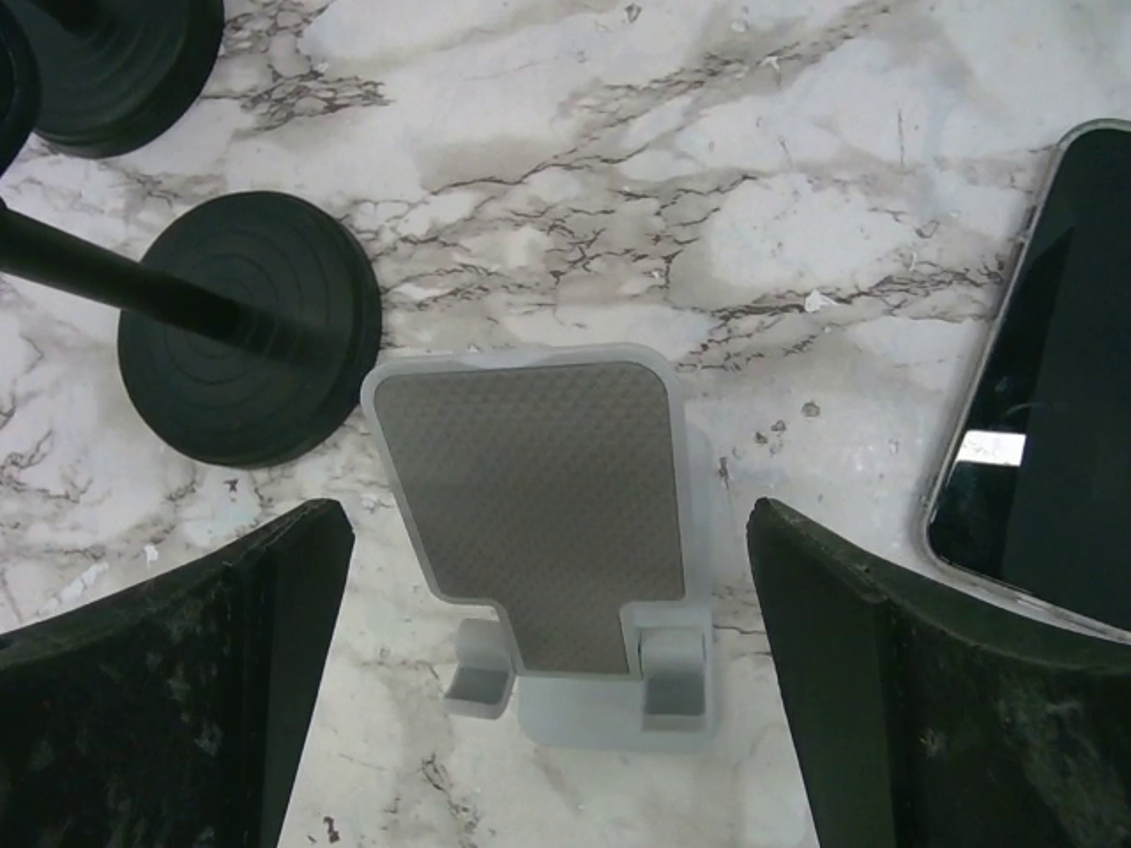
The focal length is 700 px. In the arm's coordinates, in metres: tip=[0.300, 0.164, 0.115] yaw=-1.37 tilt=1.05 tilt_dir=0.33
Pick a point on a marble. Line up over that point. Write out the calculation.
Marble: at (774, 193)
Spot straight below the gripper: (543, 519)
Error right in the image ≈ 0.059 m
Error up in the image ≈ 0.116 m
Image right, in the arm's axes = (cos(yaw), sin(yaw)) = (cos(-1.37), sin(-1.37)) = (0.199, -0.980)
Image up, in the arm's axes = (-sin(yaw), cos(yaw)) = (0.980, 0.199)
Move = error right · image right + error up · image up = 0.059 · (0.199, -0.980) + 0.116 · (0.980, 0.199) = (0.125, -0.035) m
Goal = tip + move = (0.300, 0.164) + (0.125, -0.035) = (0.425, 0.129) m
Distance to move = √(0.125² + (-0.035)²) = 0.130 m
Lined up before the move (within 0.02 m)? 0.130 ≥ 0.02, so no
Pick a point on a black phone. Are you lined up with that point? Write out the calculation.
Black phone: at (1031, 499)
Spot straight below the gripper: (543, 519)
Error right in the image ≈ 0.129 m
Error up in the image ≈ 0.006 m
Image right, in the arm's axes = (cos(yaw), sin(yaw)) = (cos(-1.37), sin(-1.37)) = (0.199, -0.980)
Image up, in the arm's axes = (-sin(yaw), cos(yaw)) = (0.980, 0.199)
Move = error right · image right + error up · image up = 0.129 · (0.199, -0.980) + 0.006 · (0.980, 0.199) = (0.032, -0.125) m
Goal = tip + move = (0.300, 0.164) + (0.032, -0.125) = (0.332, 0.039) m
Distance to move = √(0.032² + (-0.125)²) = 0.129 m
Lined up (within 0.02 m)? 0.129 ≥ 0.02, so no
